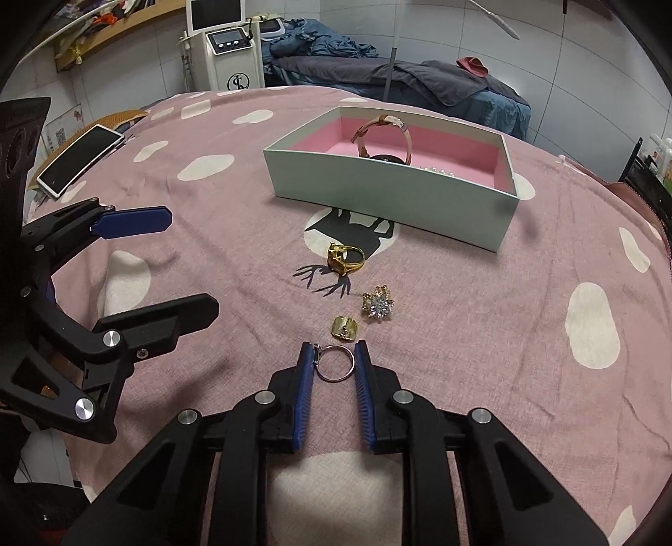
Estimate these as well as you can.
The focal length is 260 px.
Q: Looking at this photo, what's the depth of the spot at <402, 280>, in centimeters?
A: 15.1 cm
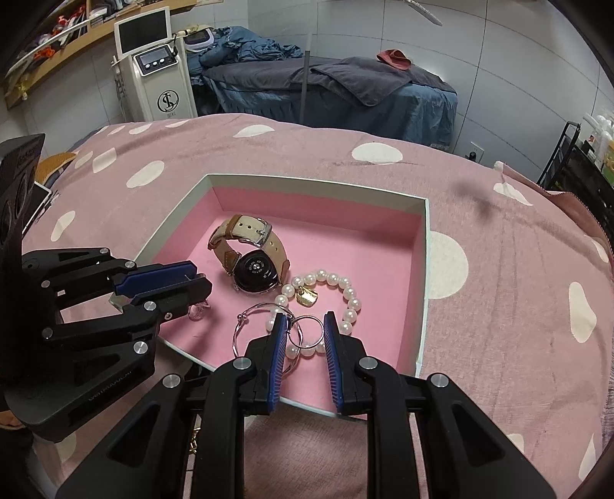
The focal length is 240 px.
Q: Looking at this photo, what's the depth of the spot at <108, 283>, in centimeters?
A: 10.7 cm
